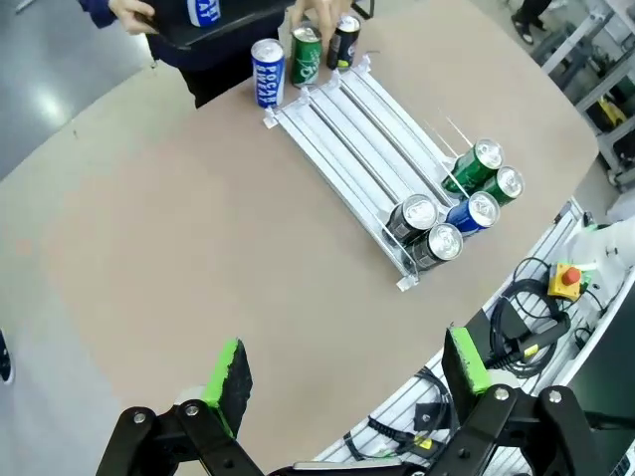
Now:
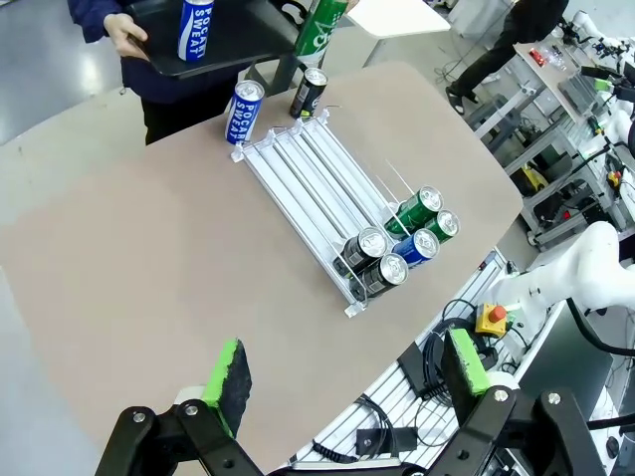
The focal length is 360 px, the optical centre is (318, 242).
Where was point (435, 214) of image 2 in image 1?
[495, 172]
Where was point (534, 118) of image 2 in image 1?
[607, 45]
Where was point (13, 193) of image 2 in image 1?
[72, 176]
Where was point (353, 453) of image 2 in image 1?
[411, 429]
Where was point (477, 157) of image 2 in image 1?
[544, 97]
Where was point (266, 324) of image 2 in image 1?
[309, 303]
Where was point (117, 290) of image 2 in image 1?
[155, 279]
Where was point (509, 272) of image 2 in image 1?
[585, 225]
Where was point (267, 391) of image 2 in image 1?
[311, 375]
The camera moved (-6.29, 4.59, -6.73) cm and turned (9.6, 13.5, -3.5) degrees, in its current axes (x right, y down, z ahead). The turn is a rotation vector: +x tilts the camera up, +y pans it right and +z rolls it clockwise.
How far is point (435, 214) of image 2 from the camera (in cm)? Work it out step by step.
Same point in image 1: (495, 172)
Lens distortion: too large to triangulate
Estimated depth ~ 61.7 cm
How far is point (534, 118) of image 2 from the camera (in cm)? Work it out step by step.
Same point in image 1: (607, 45)
Lens distortion: too large to triangulate
Estimated depth ~ 277.5 cm
